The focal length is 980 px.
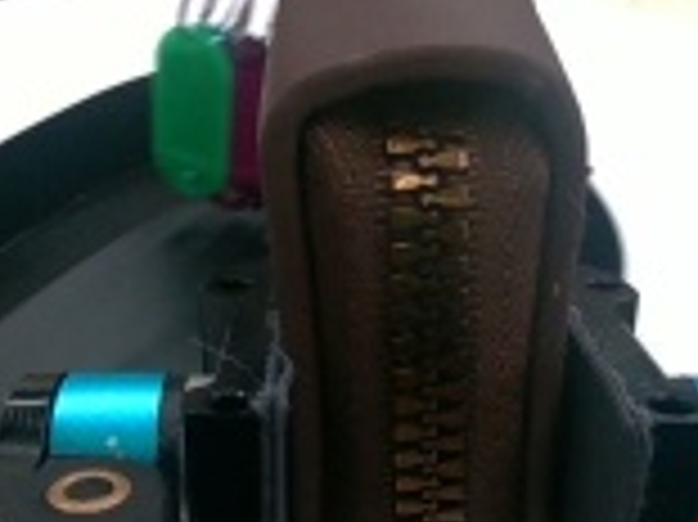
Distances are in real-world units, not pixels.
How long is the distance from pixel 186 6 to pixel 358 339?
177mm

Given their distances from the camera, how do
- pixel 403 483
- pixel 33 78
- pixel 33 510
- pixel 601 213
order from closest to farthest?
pixel 33 510 < pixel 403 483 < pixel 601 213 < pixel 33 78

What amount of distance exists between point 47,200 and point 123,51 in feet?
0.41

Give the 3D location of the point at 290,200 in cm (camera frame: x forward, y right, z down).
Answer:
(8.0, -0.5, -0.5)

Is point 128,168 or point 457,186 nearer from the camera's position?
point 457,186

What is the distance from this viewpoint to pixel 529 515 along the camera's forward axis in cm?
9.1

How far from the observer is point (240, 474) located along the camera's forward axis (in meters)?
0.08

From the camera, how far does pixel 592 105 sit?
0.37 m

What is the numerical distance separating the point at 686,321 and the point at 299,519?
207 millimetres

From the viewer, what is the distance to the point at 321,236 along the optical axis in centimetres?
8.2

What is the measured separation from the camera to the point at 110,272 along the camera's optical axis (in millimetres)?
258

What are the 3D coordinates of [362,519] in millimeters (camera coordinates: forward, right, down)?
(91, 1, 24)

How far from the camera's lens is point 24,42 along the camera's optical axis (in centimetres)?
37.4

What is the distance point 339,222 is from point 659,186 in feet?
0.88

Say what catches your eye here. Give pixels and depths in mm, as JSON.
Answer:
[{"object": "brown zip wallet", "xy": [416, 245], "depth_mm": 82}]

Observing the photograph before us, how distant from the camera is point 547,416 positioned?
0.09 m

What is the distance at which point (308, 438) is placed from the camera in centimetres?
8.7

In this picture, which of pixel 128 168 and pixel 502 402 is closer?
pixel 502 402
